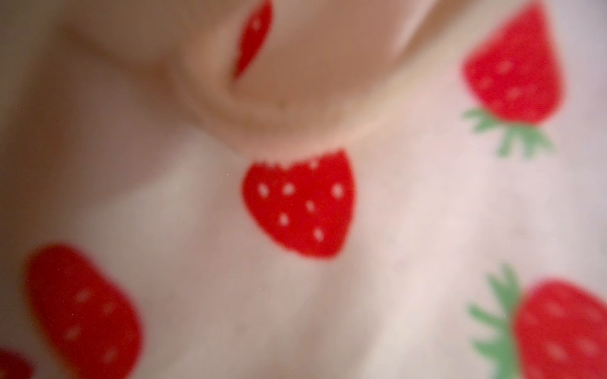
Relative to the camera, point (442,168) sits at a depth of 80 mm.
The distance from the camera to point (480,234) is 79 mm.
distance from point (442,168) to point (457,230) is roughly 22 mm
